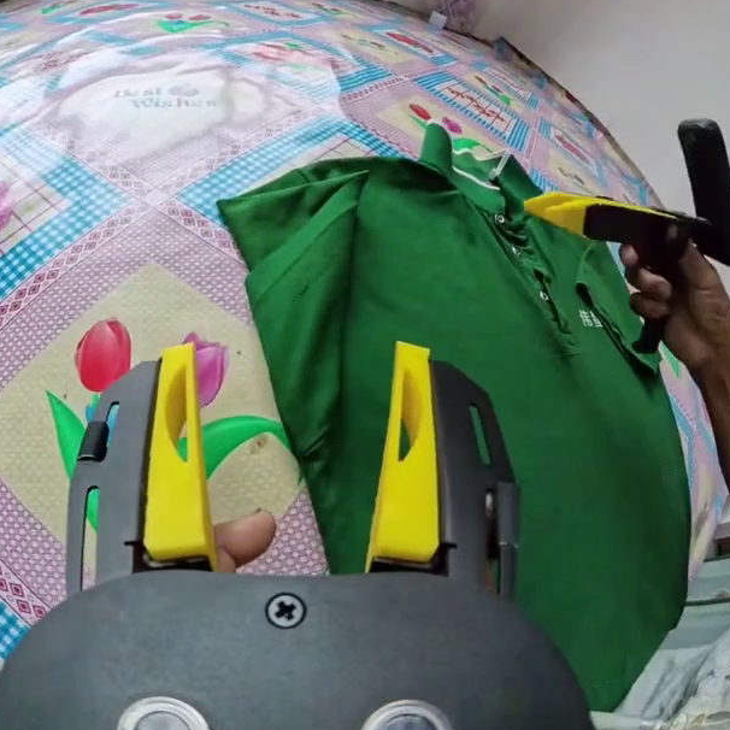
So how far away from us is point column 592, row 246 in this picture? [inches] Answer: 17.7in.
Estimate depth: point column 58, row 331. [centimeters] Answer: 15.2cm.
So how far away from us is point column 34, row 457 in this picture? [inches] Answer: 4.9in.
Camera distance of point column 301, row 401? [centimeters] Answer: 19.8cm.
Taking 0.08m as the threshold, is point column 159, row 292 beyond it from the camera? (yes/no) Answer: Yes.
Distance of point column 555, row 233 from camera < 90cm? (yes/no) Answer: Yes.
